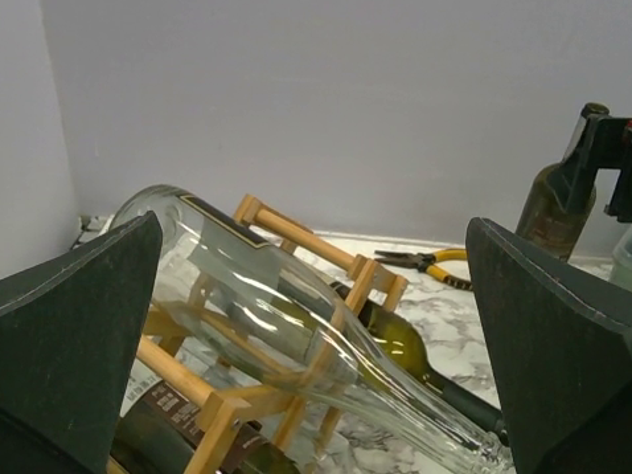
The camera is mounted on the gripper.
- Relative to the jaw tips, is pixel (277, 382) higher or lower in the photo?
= Lower
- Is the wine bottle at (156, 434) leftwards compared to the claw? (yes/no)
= Yes
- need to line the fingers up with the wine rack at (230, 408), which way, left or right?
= left
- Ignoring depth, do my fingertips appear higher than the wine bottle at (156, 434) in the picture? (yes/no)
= Yes
